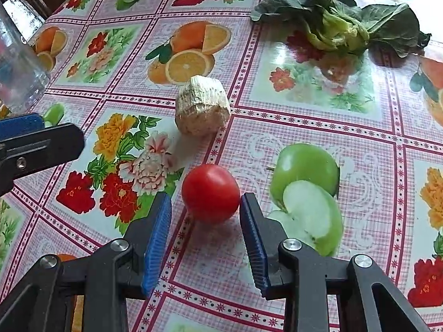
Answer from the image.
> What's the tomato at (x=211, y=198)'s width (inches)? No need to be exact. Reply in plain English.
Probably around 1 inch.
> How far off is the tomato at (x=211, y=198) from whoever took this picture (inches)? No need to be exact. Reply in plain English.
About 4 inches.
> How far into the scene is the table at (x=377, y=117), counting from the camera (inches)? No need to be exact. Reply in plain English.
Somewhere near 5 inches.
